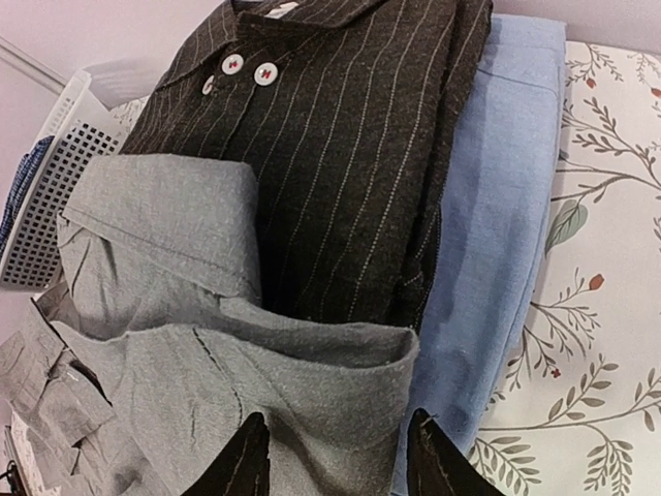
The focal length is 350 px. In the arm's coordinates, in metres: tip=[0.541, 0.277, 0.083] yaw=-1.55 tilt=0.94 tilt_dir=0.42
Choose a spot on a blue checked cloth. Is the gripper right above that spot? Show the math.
Blue checked cloth: at (31, 162)
Where the gripper would land: (337, 426)
Gap right in the picture ≈ -0.366 m
Gap up in the picture ≈ 0.224 m
Picture right, in the arm's axes = (cos(yaw), sin(yaw)) = (cos(-1.55), sin(-1.55)) = (0.021, -1.000)
Picture up, in the arm's axes = (-sin(yaw), cos(yaw)) = (1.000, 0.021)
Move = gap right × picture right + gap up × picture up = -0.366 × (0.021, -1.000) + 0.224 × (1.000, 0.021) = (0.216, 0.371) m
Goal = tip + move = (0.541, 0.277) + (0.216, 0.371) = (0.757, 0.648) m
Length of the move = √(0.216² + 0.371²) = 0.429 m
Lined up (within 0.02 m)? 0.429 ≥ 0.02, so no
